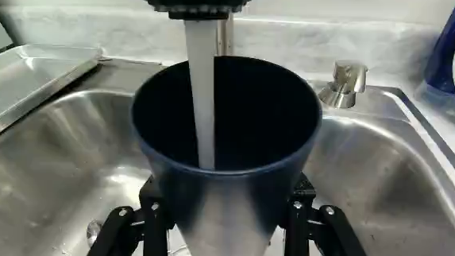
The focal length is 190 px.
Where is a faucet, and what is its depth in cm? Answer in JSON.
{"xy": [340, 92], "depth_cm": 28.2}
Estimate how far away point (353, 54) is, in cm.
32.9
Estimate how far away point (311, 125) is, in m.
0.09
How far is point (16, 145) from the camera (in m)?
0.27
